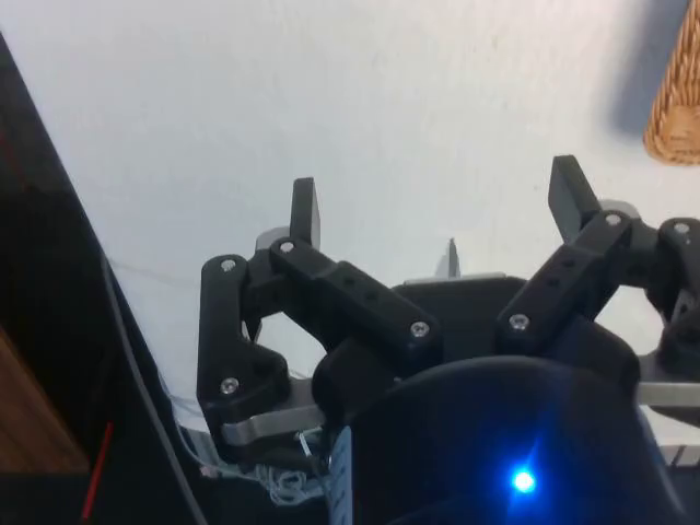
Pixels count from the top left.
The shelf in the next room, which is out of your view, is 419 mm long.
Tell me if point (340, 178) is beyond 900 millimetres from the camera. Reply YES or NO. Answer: NO
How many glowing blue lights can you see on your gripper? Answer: One
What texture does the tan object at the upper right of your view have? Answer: Woven, like wicker
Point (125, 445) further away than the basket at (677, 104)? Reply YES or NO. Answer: YES
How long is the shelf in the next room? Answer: 419 mm
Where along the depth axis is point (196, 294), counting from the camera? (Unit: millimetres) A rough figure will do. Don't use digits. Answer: Seven hundred eighty-one millimetres
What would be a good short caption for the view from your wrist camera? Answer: Open gripper above a white table
